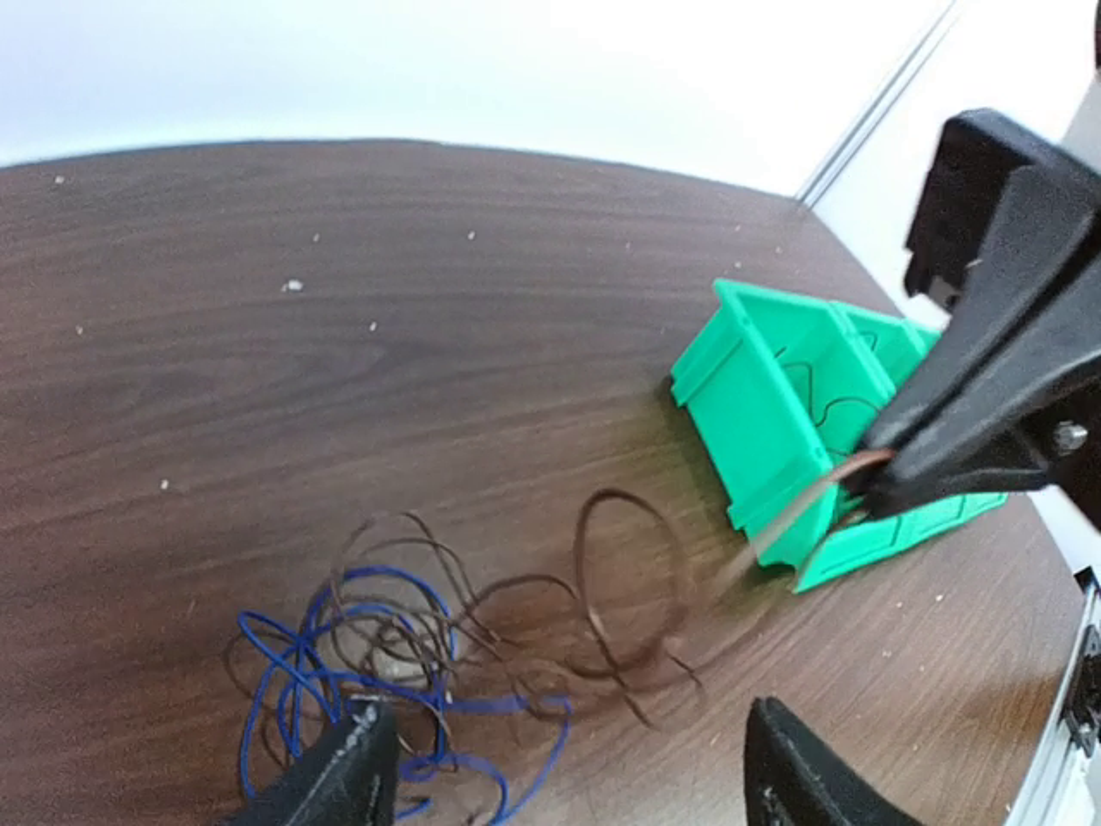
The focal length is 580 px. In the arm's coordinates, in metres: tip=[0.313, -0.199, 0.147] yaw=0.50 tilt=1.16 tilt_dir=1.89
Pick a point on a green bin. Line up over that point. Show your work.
Green bin: pixel (762, 429)
Going straight down, the gripper lands at: (432, 777)
Gap right in the picture ~ 0.152 m
Gap up in the picture ~ 0.182 m
Picture right, in the arm's axes = (cos(yaw), sin(yaw)) = (cos(0.50), sin(0.50)) = (0.878, 0.479)
Picture up, in the arm's axes = (-sin(yaw), cos(yaw)) = (-0.479, 0.878)
Move = gap right * picture right + gap up * picture up = 0.152 * (0.878, 0.479) + 0.182 * (-0.479, 0.878) = (0.046, 0.233) m
Goal = tip + move = (0.313, -0.199) + (0.046, 0.233) = (0.359, 0.034) m
Distance to move = sqrt(0.046**2 + 0.233**2) = 0.237 m
Lined up before the move (within 0.02 m)? 0.237 >= 0.02, so no
